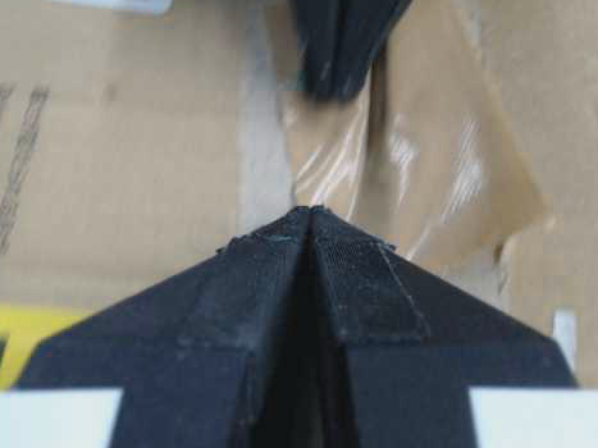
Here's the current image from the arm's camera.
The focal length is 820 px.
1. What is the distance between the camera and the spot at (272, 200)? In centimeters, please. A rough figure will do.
14 centimeters.
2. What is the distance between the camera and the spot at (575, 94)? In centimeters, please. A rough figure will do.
15 centimeters.
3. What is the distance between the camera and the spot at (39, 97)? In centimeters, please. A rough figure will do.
16 centimeters.
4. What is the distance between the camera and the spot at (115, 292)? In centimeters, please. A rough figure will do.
14 centimeters.
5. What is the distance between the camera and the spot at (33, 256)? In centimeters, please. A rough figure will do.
14 centimeters.
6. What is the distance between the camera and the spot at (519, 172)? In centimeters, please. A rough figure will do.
15 centimeters.
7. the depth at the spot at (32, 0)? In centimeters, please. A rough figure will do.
16 centimeters.
